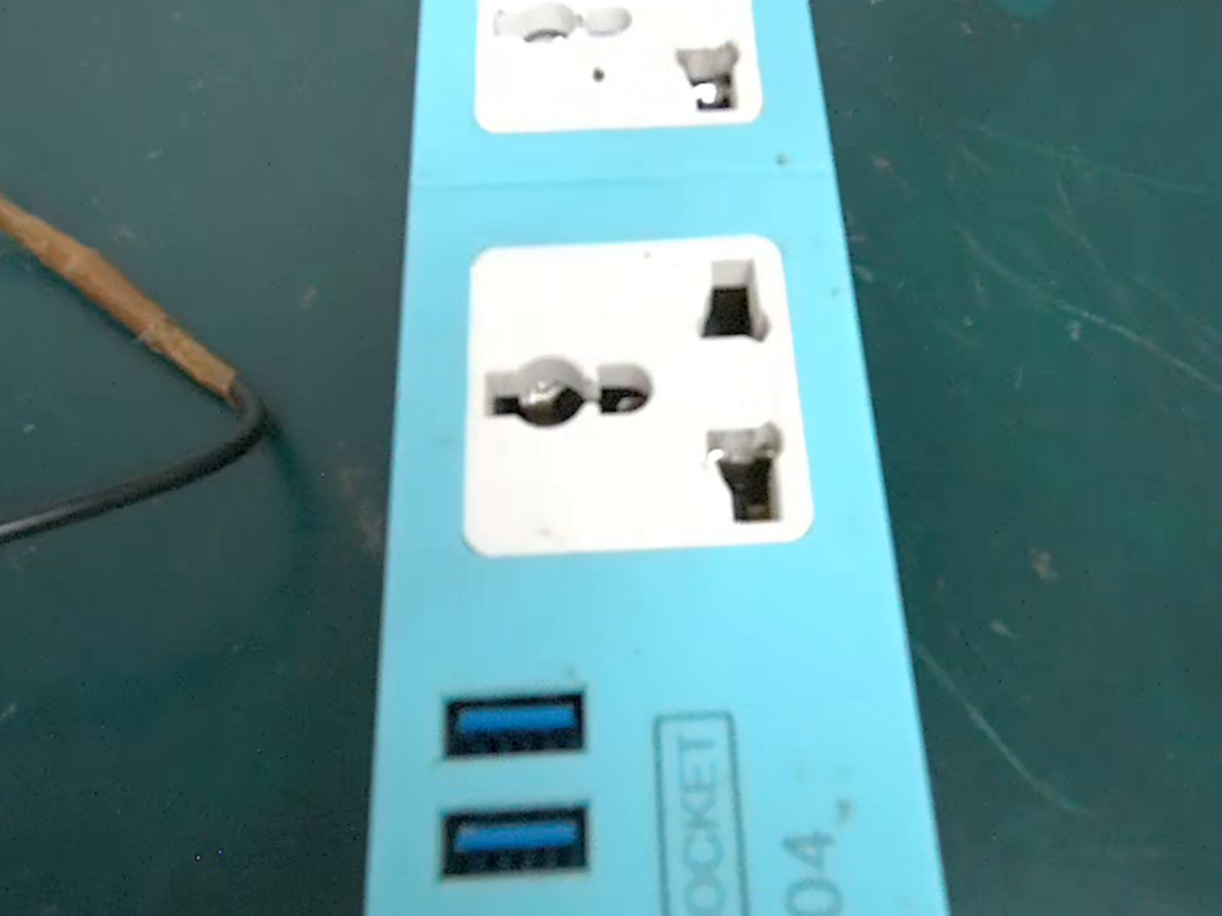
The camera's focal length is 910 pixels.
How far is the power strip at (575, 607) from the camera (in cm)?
7.9
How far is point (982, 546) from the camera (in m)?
0.115
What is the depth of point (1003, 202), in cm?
13.3
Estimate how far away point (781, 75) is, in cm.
10.0
